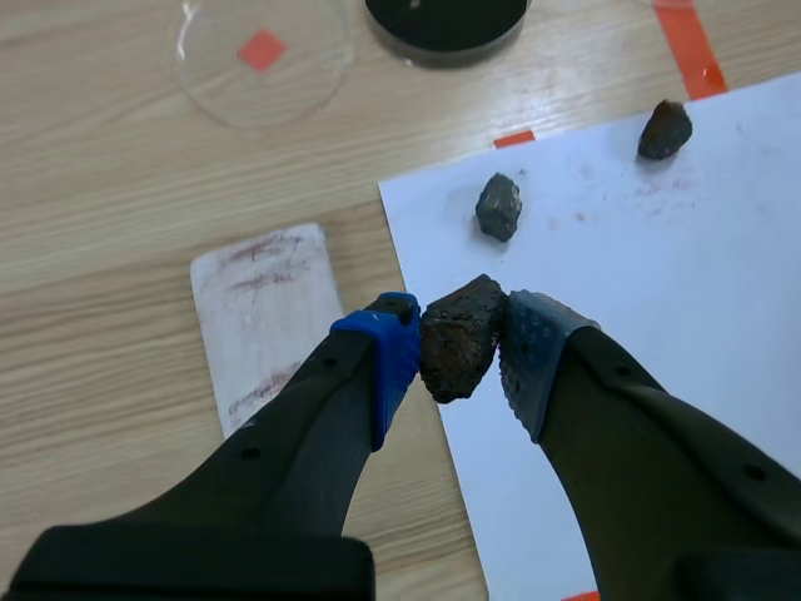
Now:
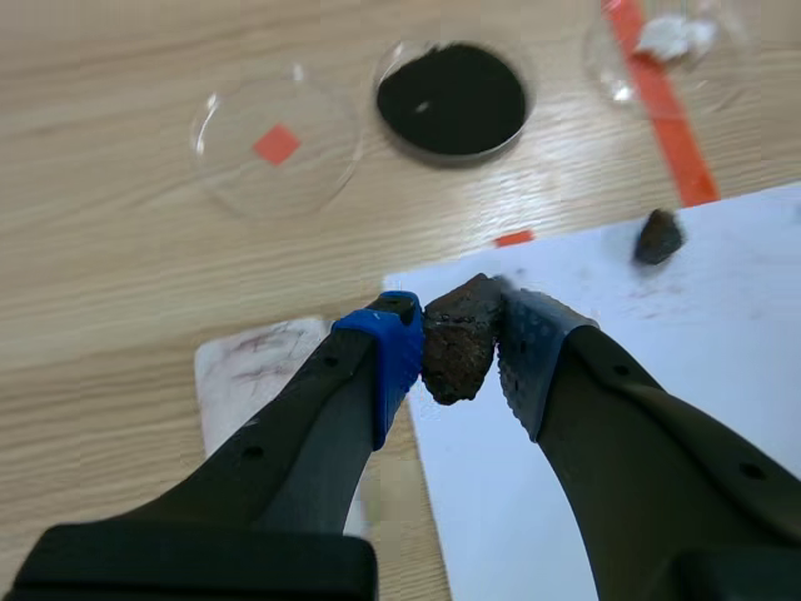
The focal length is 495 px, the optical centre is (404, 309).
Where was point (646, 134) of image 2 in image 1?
[651, 25]
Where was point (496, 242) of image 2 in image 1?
[496, 143]
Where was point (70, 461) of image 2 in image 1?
[71, 380]
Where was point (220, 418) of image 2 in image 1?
[221, 330]
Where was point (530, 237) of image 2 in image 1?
[531, 137]
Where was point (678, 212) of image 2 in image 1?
[685, 105]
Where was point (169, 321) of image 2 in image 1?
[161, 236]
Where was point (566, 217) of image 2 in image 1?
[568, 114]
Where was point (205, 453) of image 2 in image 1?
[208, 367]
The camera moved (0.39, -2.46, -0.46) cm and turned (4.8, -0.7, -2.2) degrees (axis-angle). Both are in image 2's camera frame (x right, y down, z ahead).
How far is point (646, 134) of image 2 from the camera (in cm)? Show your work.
In image 1: (651, 25)
Lens distortion: small
With the camera's turn undone = (651, 25) rotated by (-4.8, 0.7, 2.2) degrees = (658, 85)
Disparity in y = 85 - 134 = -49 px
Pixels from centre = 85 - 309 = -224 px
Depth = (focal length * move down - pixels from centre * move ahead) / disparity = (495 * (-2.46) - (-224) * (-0.46)) / (-49) = (-1217.7 - 103.04) / (-49) = -1320.74 / (-49) = 27.0 cm
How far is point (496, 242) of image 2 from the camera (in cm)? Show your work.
In image 1: (496, 143)
Lens distortion: small
With the camera's turn undone = (496, 143) rotated by (-4.8, 0.7, 2.2) degrees = (505, 191)
Disparity in y = 191 - 242 = -51 px
Pixels from centre = 191 - 309 = -118 px
Depth = (focal length * move down - pixels from centre * move ahead) / disparity = (495 * (-2.46) - (-118) * (-0.46)) / (-51) = (-1217.7 - 54.28) / (-51) = -1271.98 / (-51) = 24.9 cm
